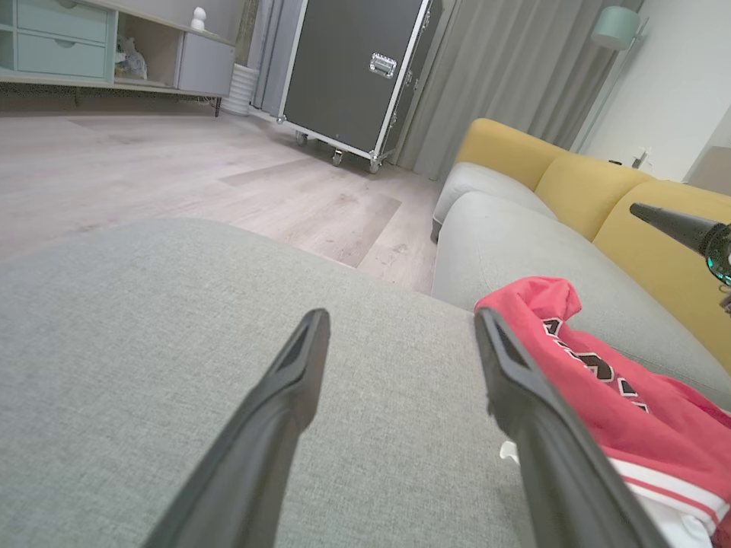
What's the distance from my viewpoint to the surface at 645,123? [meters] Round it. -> 2.07
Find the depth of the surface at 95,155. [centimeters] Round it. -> 146
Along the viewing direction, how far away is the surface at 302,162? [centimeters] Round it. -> 240
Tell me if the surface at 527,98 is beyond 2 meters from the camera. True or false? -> true
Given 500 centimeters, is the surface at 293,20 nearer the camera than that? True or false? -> true
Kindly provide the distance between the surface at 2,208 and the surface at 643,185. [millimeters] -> 2050
